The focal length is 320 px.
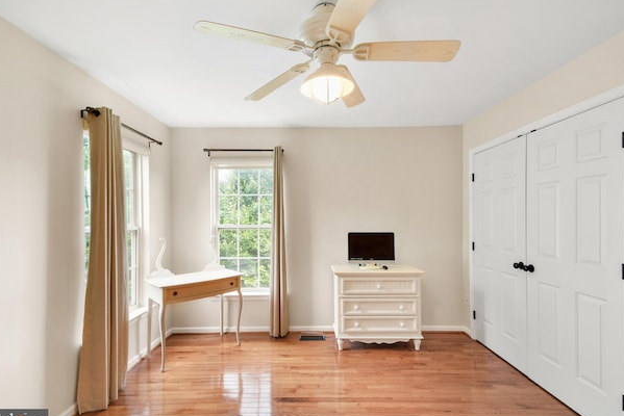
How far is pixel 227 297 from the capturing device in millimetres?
3941

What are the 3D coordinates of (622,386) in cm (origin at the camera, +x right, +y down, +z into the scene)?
(189, 109, 197)

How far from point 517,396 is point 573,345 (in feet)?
1.93

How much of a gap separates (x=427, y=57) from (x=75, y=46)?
219 cm

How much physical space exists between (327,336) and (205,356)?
138 cm

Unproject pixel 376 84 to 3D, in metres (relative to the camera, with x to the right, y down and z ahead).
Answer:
(0.55, -1.04, 2.74)

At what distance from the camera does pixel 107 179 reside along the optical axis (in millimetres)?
2404

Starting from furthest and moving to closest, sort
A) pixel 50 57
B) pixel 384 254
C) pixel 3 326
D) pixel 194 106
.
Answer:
pixel 384 254 > pixel 194 106 > pixel 50 57 > pixel 3 326

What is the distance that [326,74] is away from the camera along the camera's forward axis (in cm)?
151

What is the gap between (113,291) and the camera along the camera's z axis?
2.41m

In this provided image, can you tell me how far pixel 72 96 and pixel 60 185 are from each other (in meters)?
0.67

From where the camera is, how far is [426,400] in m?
2.47

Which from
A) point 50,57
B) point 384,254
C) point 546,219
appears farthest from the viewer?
point 384,254

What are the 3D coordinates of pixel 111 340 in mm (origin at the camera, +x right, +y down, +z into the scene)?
(-1496, 995, 2391)

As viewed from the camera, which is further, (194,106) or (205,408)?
(194,106)

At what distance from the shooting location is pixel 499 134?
3237 millimetres

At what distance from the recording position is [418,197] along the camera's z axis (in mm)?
4016

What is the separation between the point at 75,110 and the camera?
236cm

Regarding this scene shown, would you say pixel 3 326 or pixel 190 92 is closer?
pixel 3 326

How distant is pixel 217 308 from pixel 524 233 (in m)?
3.41

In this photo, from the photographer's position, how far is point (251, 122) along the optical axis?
3.83 m

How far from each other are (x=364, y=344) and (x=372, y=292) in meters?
0.64

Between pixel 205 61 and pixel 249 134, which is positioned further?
pixel 249 134
